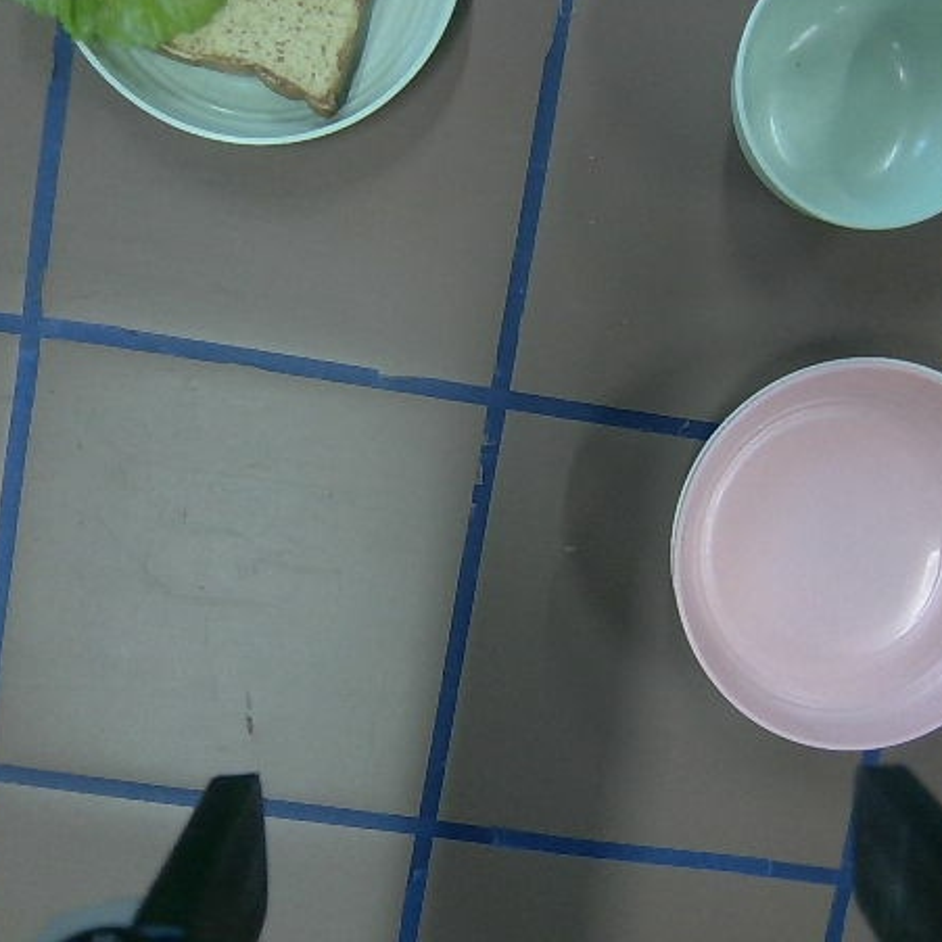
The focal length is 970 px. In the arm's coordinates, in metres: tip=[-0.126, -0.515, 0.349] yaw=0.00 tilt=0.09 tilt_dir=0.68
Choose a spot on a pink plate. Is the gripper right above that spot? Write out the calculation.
Pink plate: pixel (859, 535)
Where the gripper would land: (461, 513)
Error right in the picture: about 0.216 m
Error up in the picture: about -0.017 m
Picture right, in the arm's axes = (cos(yaw), sin(yaw)) = (cos(0.00), sin(0.00)) = (1.000, 0.000)
Picture up, in the arm's axes = (-sin(yaw), cos(yaw)) = (0.000, 1.000)
Move = error right * picture right + error up * picture up = 0.216 * (1.000, 0.000) + (-0.017) * (0.000, 1.000) = (0.216, -0.017) m
New position = tip + move = (-0.126, -0.515) + (0.216, -0.017) = (0.090, -0.532) m
Distance to move = sqrt(0.216^2 + (-0.017)^2) = 0.217 m
Lined up (within 0.02 m)? 0.217 >= 0.02, so no
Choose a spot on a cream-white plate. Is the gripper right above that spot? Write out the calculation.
Cream-white plate: pixel (201, 101)
Where the gripper would land: (461, 513)
Error right in the picture: about -0.126 m
Error up in the picture: about 0.213 m
Picture right, in the arm's axes = (cos(yaw), sin(yaw)) = (cos(0.00), sin(0.00)) = (1.000, 0.000)
Picture up, in the arm's axes = (-sin(yaw), cos(yaw)) = (0.000, 1.000)
Move = error right * picture right + error up * picture up = -0.126 * (1.000, 0.000) + 0.213 * (0.000, 1.000) = (-0.126, 0.213) m
New position = tip + move = (-0.126, -0.515) + (-0.126, 0.213) = (-0.252, -0.302) m
Distance to move = sqrt((-0.126)^2 + 0.213^2) = 0.247 m
Lined up (within 0.02 m)? 0.247 >= 0.02, so no
